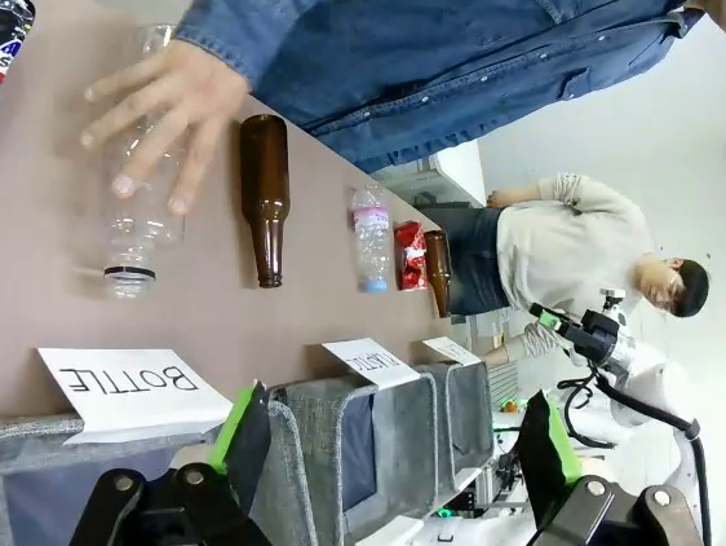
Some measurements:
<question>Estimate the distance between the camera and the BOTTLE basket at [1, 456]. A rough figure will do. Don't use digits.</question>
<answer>Twenty-three centimetres</answer>
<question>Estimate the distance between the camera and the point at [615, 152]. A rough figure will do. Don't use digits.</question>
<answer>Three hundred centimetres</answer>
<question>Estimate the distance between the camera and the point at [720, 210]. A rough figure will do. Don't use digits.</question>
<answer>Two hundred sixty-seven centimetres</answer>
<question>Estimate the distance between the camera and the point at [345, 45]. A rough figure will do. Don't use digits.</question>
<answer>Fifty-seven centimetres</answer>
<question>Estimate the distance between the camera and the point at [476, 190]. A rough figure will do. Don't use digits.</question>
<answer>One hundred seventy-three centimetres</answer>
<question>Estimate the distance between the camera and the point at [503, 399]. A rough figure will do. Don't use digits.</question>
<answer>Two hundred forty-four centimetres</answer>
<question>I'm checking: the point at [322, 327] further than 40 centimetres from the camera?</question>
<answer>Yep</answer>
